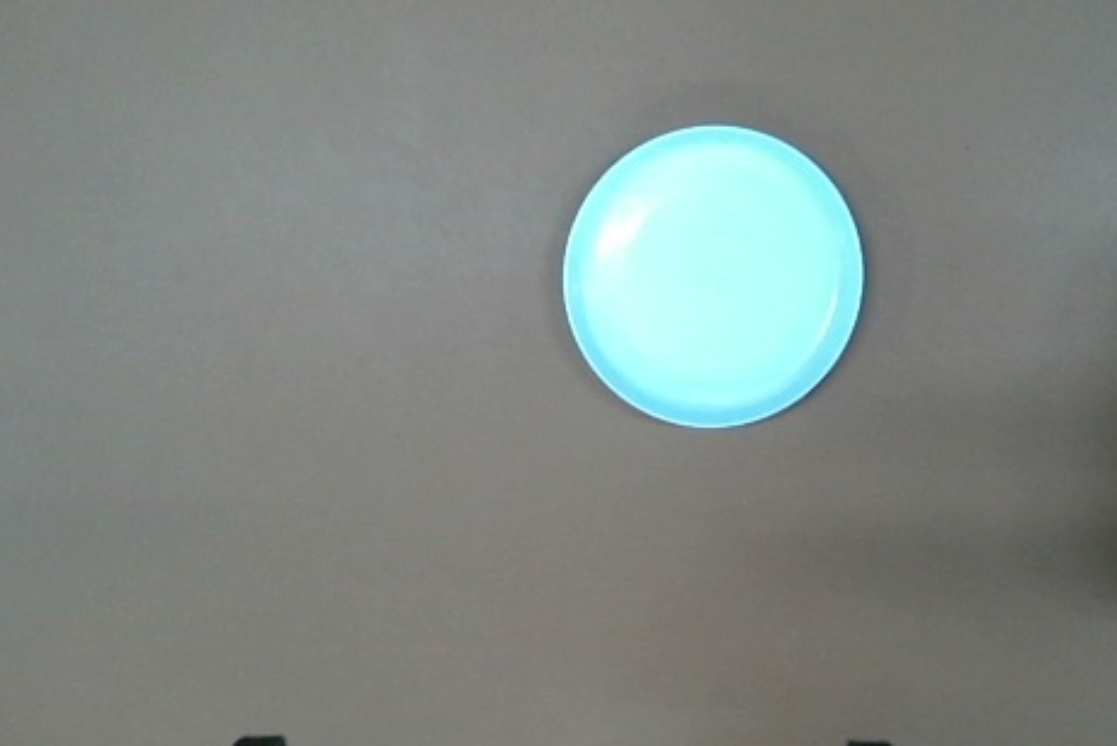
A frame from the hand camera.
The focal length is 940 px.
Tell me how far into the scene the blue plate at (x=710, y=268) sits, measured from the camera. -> 23.5 in
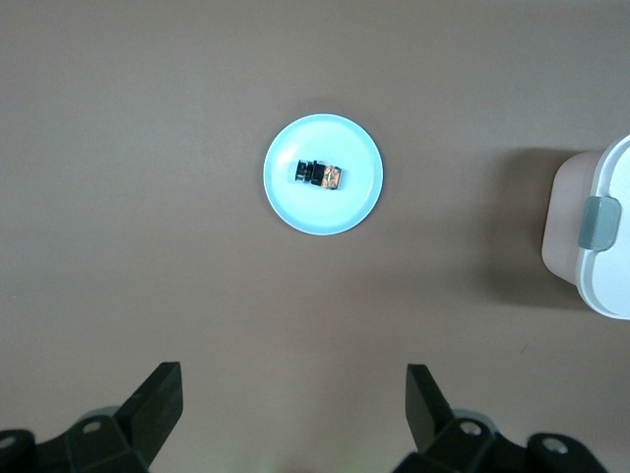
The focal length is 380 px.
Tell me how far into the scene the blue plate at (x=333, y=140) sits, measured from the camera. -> 23.4 in
